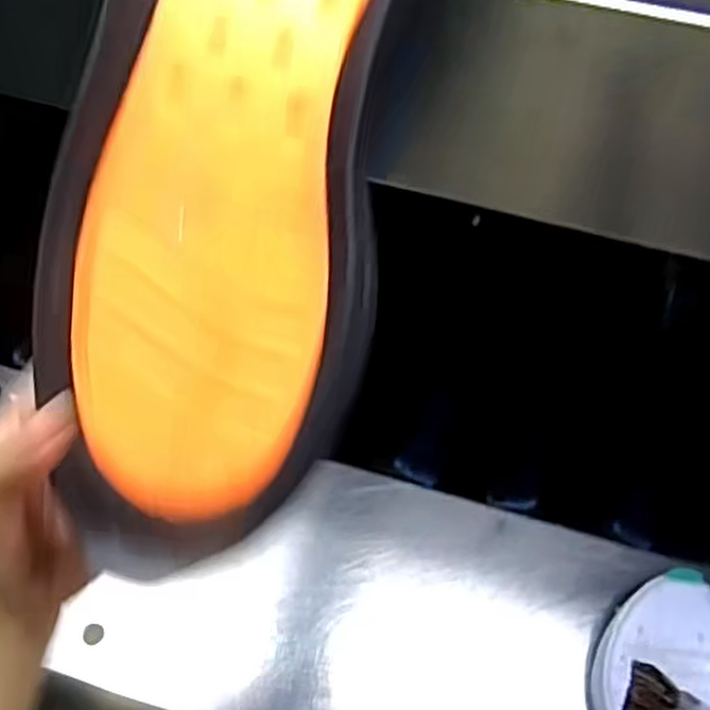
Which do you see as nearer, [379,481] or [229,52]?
[229,52]

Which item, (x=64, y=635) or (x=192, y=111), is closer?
(x=192, y=111)

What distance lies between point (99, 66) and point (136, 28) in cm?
1.7

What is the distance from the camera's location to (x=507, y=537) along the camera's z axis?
606 millimetres

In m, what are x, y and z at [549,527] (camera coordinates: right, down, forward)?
(0.154, 0.144, 0.621)

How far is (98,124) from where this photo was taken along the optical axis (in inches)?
10.80

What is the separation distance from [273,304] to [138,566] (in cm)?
9.7

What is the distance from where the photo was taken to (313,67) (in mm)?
264

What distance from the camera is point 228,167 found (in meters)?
0.271

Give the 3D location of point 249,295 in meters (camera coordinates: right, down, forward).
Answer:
(-0.036, -0.017, 0.264)

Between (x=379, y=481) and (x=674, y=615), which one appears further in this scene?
(x=379, y=481)

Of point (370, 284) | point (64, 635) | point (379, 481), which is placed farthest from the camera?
point (379, 481)

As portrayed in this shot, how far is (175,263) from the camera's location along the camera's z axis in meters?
0.272

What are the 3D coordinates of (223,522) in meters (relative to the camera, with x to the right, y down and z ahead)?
(-0.045, 0.057, 0.249)

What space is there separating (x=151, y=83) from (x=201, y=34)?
0.022 metres

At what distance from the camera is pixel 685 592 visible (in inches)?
21.92

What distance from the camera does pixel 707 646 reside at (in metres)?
0.544

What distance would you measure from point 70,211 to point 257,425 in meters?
0.098

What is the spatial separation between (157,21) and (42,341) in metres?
0.109

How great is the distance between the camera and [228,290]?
266 mm

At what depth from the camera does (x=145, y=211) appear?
0.275 metres

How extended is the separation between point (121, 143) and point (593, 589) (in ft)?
1.597

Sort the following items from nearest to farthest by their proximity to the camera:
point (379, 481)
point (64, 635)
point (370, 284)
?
point (370, 284)
point (64, 635)
point (379, 481)
